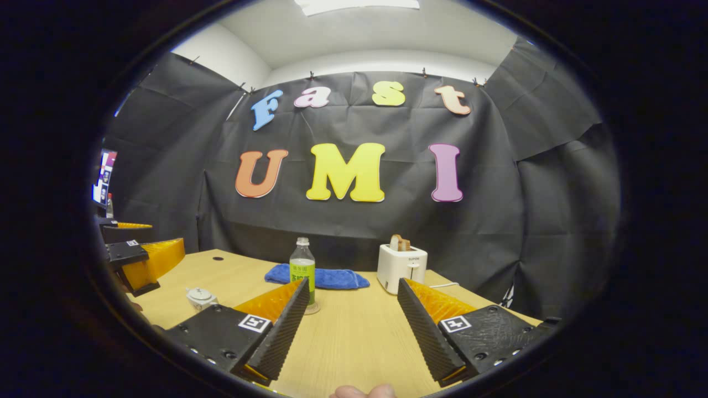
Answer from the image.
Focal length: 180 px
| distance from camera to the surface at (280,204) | 32 inches. |
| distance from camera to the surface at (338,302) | 17 inches. |
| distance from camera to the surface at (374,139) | 33 inches. |
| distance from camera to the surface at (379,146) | 32 inches. |
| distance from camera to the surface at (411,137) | 32 inches. |
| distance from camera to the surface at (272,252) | 30 inches. |
